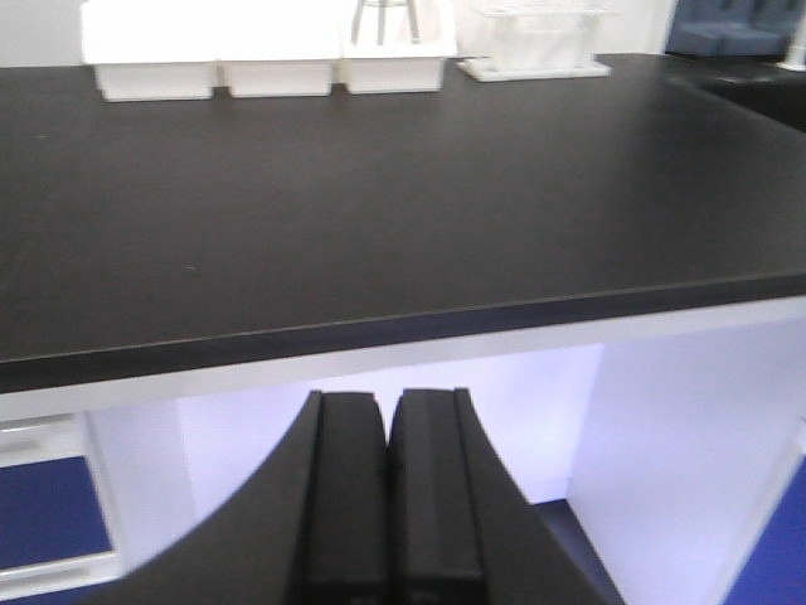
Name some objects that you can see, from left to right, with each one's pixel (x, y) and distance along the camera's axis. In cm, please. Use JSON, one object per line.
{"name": "white plastic bin", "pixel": [137, 49], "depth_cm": 78.2}
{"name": "white plastic bin", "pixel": [282, 47], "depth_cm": 82.1}
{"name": "white plastic bin", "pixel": [399, 63], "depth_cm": 86.9}

